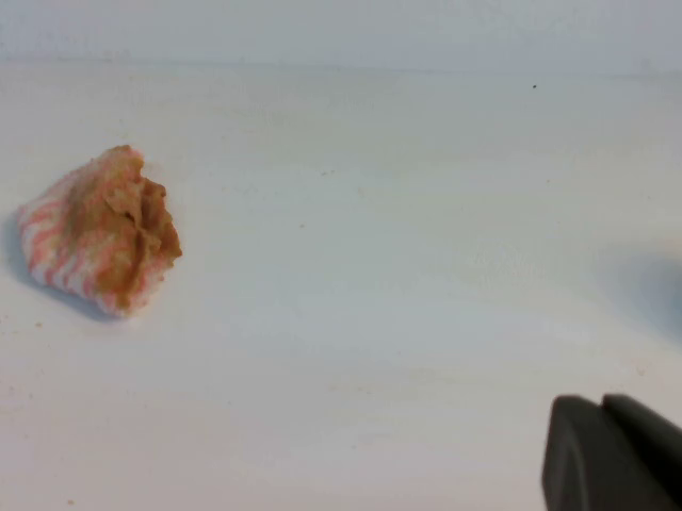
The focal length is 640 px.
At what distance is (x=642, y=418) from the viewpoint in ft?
0.335

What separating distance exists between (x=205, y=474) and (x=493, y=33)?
0.433 meters

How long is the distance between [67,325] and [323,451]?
0.139 m

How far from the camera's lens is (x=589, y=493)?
0.275 ft

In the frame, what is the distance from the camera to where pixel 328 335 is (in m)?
0.314

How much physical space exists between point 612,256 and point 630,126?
0.163 m

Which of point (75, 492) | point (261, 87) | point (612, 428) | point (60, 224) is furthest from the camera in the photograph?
point (261, 87)

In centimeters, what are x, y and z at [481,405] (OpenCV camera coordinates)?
(6.7, 6.4, 29.0)

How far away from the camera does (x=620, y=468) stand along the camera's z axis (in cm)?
8.7

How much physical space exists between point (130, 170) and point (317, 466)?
0.677 ft

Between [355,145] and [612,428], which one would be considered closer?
[612,428]

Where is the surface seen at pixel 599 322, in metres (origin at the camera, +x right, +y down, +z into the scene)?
(0.137, 0.031, 0.334)

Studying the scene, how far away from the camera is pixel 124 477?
255 mm

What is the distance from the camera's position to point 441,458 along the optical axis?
269 millimetres

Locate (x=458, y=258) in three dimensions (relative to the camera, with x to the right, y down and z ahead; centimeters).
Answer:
(7.1, -0.3, 36.3)

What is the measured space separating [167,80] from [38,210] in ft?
0.582

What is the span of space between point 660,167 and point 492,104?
12.7 centimetres

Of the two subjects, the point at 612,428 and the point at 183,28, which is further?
the point at 183,28

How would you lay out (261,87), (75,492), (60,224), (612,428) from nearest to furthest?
(612,428)
(75,492)
(60,224)
(261,87)

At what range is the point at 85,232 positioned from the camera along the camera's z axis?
0.336 meters

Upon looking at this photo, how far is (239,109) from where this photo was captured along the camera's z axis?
467mm

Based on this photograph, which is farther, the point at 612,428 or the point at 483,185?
the point at 483,185

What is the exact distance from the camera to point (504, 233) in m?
0.382
